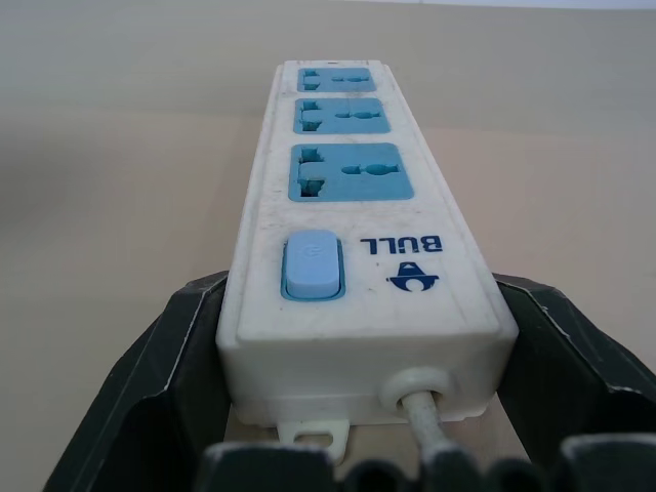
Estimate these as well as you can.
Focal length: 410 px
What depth does the camera see the point at (387, 360) at? In meters, please.
0.073 m.
Say the depth of the point at (311, 268). In meters, please.
0.078 m.
distance from camera to the point at (580, 323)? In meters, please.
0.066 m.
Compute the depth of the point at (368, 396) in camera coordinates. In meters, please.
0.080 m.
I'm trying to tell which is farther from the camera, the point at (305, 173) or the point at (446, 305).
The point at (305, 173).
